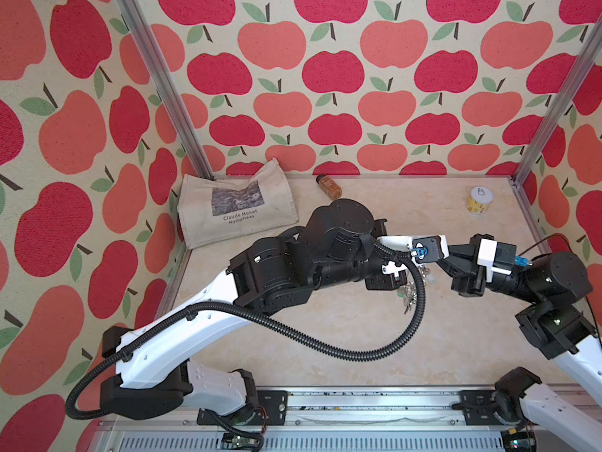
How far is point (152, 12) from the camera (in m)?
0.85
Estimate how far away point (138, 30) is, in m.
0.85
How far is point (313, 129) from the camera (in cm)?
112.4
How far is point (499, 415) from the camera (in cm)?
72.3
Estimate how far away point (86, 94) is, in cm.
70.2
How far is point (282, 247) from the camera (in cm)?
40.1
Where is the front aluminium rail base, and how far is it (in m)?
(428, 423), 0.734 m
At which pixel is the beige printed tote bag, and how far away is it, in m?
(210, 212), 1.036 m
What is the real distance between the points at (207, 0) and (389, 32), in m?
0.48
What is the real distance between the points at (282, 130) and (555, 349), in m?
0.97
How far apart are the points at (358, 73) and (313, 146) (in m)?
0.32
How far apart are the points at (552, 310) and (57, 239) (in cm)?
87.6
